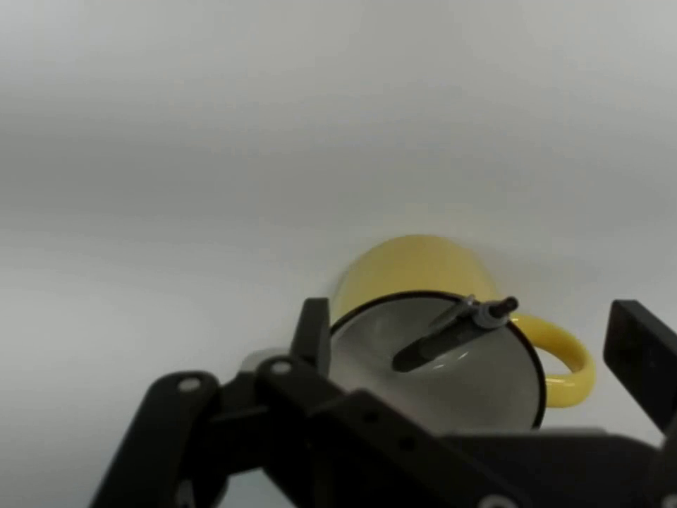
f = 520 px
Tell me the distance between the camera and the pen at [446, 341]. Use cm.
Around 20.3 cm.
Camera-to-spot at pixel [300, 180] range in cm?
Around 26.5 cm.
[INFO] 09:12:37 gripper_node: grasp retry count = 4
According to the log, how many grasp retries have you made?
4 retries
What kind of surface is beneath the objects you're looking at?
A plain white surface.
Depth comparison between the spot at pixel [507, 226] and the spot at pixel [147, 327]: which is farther?
The spot at pixel [147, 327].
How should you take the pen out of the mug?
Grip its raised end and lift gently.
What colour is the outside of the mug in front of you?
The outside of the mug is yellow.
